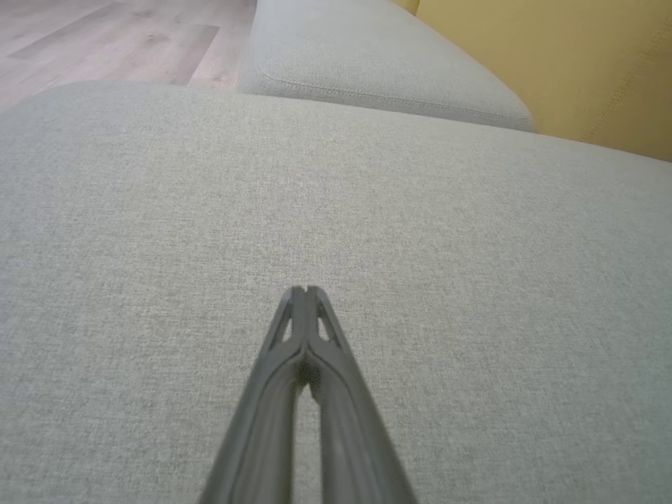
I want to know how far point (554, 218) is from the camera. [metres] 0.293 metres
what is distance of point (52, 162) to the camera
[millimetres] 232 millimetres
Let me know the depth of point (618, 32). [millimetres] 589 millimetres
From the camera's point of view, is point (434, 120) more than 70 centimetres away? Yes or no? no
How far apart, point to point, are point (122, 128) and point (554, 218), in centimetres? 37.2 centimetres
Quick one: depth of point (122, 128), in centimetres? 28.2 centimetres
